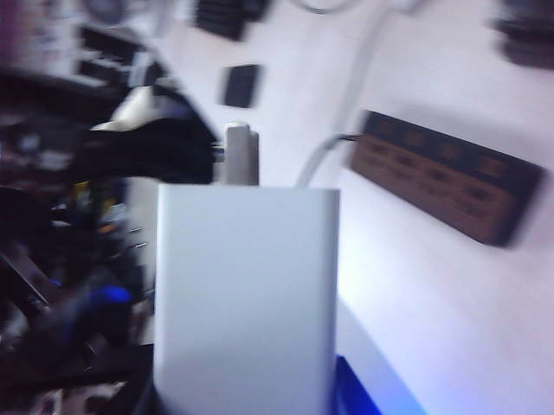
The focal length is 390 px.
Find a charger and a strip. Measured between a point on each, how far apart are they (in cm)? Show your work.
Charger: at (247, 294), depth ≈ 9.5 cm
Strip: at (445, 177), depth ≈ 34.6 cm
Offset across the image ≈ 15.8 cm
Depth offset = 34.6 − 9.5 = 25.1 cm
Straight-line distance = √(offset across the image² + depth offset²) = √(15.8² + 25.1²) = 29.7 cm
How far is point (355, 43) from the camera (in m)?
0.535
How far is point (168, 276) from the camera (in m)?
0.093
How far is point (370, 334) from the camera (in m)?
0.438
